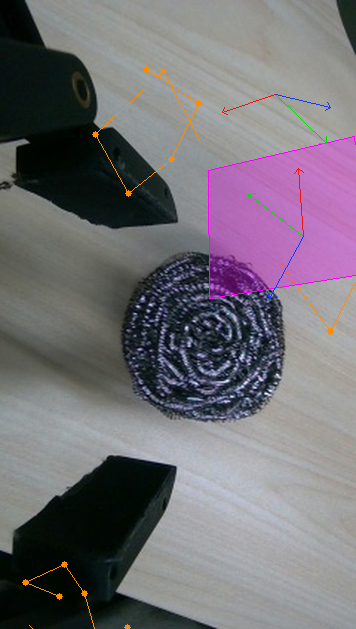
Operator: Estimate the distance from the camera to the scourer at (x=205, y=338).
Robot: About 3.9 in
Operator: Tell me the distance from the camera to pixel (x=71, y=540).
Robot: About 2.7 in
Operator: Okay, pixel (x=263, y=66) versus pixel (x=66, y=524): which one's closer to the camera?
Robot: Pixel (x=66, y=524)
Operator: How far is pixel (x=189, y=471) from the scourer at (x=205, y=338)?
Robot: About 2.9 in
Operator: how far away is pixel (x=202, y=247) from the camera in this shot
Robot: About 5.5 in
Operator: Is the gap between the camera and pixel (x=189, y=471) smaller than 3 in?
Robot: No
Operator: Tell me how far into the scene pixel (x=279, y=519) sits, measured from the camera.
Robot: About 5.8 in
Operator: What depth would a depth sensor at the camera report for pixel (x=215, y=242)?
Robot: About 5.5 in
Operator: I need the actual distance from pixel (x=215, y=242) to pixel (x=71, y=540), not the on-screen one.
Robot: About 4.5 in
